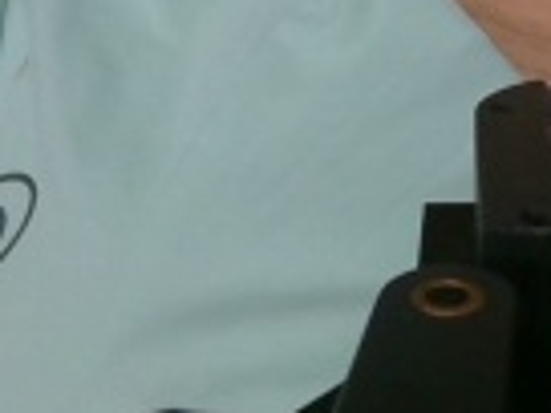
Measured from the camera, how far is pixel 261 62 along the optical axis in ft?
0.662

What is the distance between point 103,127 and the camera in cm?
21.0

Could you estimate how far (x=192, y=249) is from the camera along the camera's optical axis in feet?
0.630

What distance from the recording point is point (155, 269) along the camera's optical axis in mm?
193

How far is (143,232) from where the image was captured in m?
0.197

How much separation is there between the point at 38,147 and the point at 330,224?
73 millimetres

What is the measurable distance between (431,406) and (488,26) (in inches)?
5.50

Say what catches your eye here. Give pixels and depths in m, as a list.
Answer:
- shirt (135, 115): 0.208 m

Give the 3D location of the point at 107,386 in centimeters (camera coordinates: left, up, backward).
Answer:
(3.1, -3.4, -18.9)

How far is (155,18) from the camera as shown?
8.51 inches

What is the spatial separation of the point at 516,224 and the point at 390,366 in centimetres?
1.9

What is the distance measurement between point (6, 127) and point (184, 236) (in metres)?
0.055

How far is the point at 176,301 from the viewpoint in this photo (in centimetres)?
18.9

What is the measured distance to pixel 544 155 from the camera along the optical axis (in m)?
0.086

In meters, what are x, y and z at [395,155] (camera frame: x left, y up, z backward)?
(-0.025, 0.010, -0.182)
